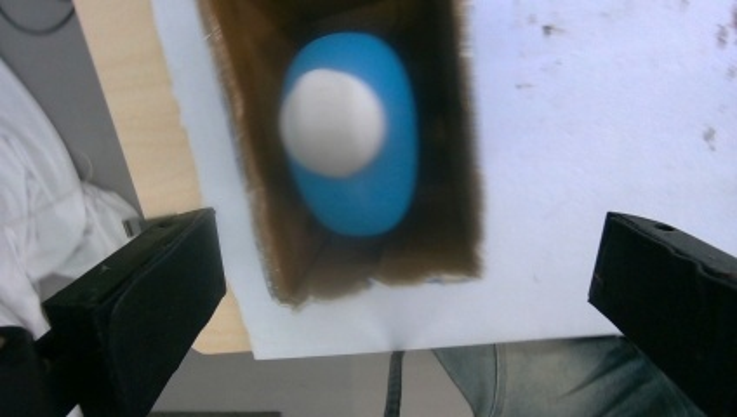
[request] Is the spot at (398, 266) set back farther from the camera than the spot at (70, 275)? (yes/no)
[reply] no
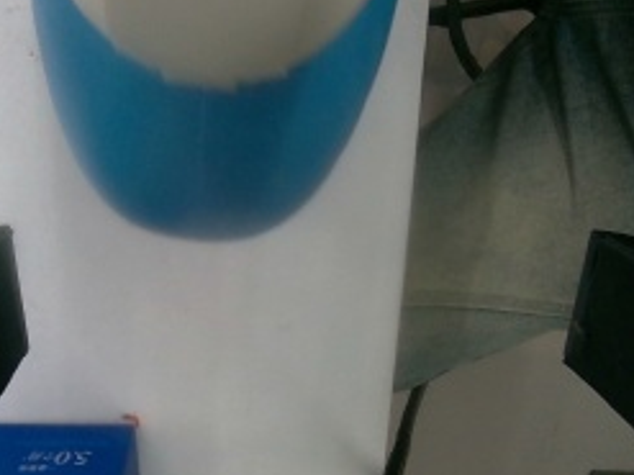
[request] Is the spot at (488, 24) set back farther from the camera than the spot at (263, 317)? (yes/no)
[reply] yes
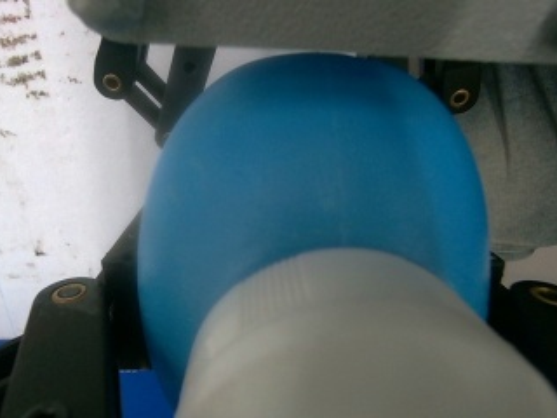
[request] Is the spot at (228, 94) set back farther from the camera than the white cap @ (373, 349)? (yes/no)
[reply] yes
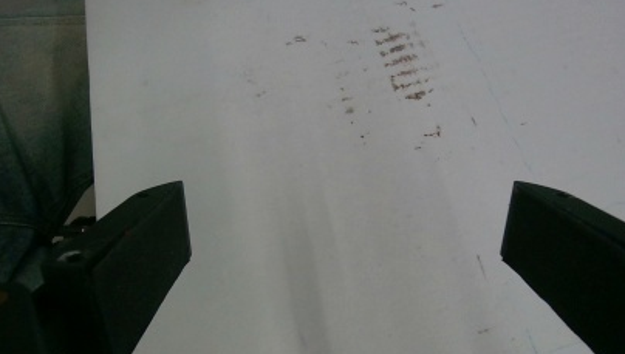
[request] Is the stained white sheet @ (313, 181) set back farther from the camera than the spot at (486, 56)? (yes/no)
[reply] no
